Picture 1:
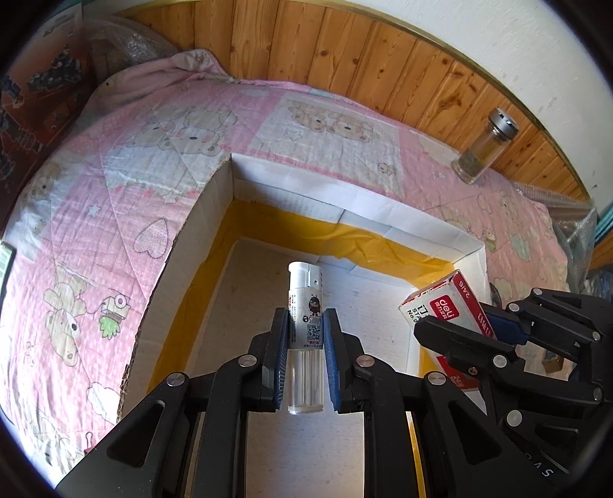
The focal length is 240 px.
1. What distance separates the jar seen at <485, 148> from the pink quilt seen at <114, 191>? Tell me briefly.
65.5 centimeters
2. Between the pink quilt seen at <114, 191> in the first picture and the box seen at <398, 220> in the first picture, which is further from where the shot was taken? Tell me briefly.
The pink quilt.
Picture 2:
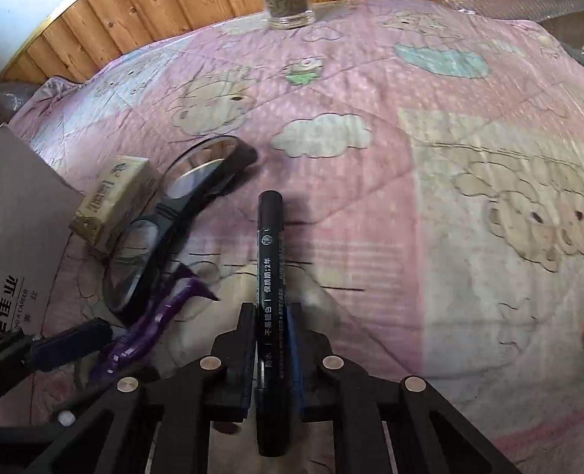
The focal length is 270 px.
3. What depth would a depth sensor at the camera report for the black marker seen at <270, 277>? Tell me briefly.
The depth is 12.3 centimeters.
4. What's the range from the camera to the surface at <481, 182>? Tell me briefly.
13.6 centimeters.
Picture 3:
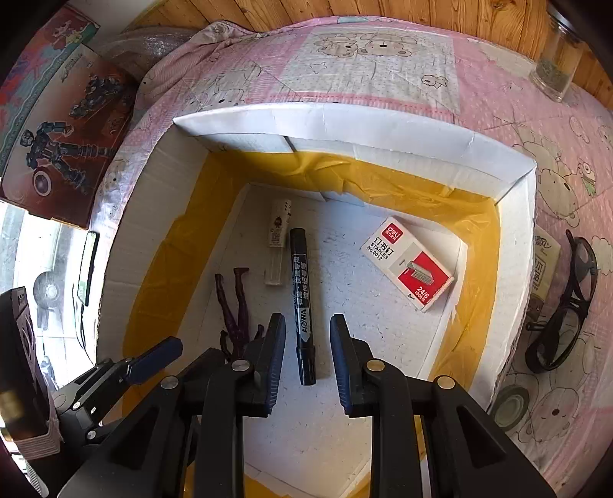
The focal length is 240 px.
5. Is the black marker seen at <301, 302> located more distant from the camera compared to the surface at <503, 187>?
yes
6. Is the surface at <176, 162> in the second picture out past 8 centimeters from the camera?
yes
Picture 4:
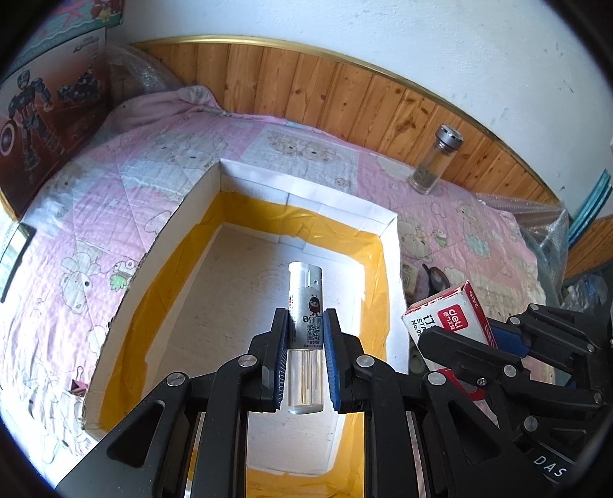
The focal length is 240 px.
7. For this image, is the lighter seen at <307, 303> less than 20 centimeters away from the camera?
yes
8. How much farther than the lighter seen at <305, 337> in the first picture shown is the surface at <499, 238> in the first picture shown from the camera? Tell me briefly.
Around 24.8 centimeters, I think.
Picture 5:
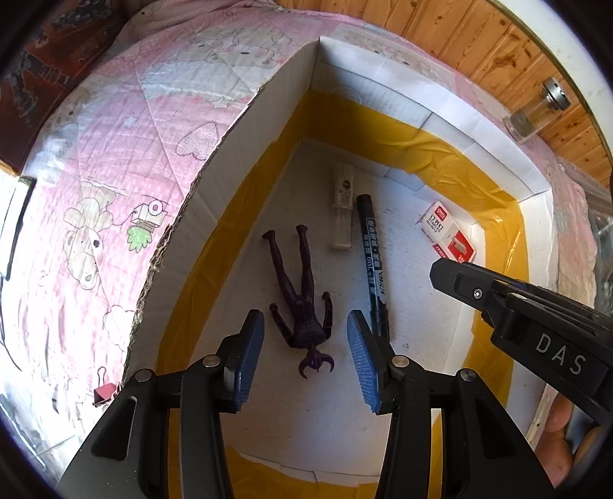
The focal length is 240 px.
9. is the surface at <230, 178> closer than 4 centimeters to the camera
no
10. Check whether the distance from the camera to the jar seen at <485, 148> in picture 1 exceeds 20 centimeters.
yes
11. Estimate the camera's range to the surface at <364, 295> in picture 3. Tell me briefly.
Close to 18.7 centimeters.
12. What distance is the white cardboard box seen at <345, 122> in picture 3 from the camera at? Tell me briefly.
Depth: 9.2 centimeters.
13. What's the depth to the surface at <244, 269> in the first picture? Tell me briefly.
Estimated at 23.7 centimeters.
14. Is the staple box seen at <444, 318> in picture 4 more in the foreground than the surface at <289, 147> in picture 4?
yes
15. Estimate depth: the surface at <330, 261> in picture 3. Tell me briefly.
The depth is 20.1 centimeters.
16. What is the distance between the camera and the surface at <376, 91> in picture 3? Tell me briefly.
It's about 21.9 centimeters away.
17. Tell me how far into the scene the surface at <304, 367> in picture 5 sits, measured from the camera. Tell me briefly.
Close to 16.9 centimeters.
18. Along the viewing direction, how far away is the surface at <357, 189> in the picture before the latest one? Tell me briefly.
I'd estimate 47.2 centimeters.
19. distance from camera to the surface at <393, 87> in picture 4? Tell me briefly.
About 45.0 centimeters from the camera.
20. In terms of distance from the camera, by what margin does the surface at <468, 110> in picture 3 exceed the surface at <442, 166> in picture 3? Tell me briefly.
Roughly 8.4 centimeters.
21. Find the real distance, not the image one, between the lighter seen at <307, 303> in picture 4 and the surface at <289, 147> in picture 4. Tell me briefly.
Looks like 47.3 centimeters.
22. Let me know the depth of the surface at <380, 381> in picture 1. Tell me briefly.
Looks like 6.7 centimeters.
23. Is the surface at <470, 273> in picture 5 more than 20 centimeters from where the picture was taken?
no
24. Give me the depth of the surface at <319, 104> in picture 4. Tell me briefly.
Close to 52.4 centimeters.
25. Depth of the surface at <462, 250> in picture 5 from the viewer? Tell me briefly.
20.0 centimeters.
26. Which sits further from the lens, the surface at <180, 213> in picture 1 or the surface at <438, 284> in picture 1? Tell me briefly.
The surface at <180, 213> in picture 1 is the farther one.
